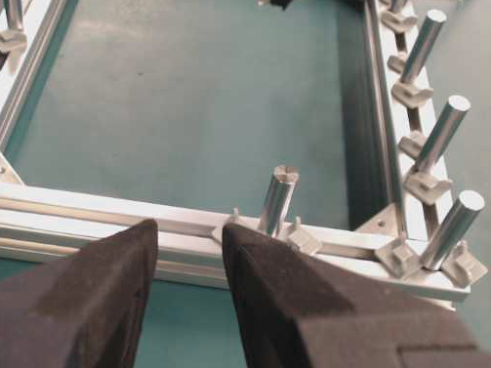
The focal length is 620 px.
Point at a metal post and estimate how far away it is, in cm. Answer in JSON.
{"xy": [469, 204], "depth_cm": 28.7}
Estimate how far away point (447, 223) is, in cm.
30.1
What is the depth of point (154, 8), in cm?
50.9
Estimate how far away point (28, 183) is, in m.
0.379
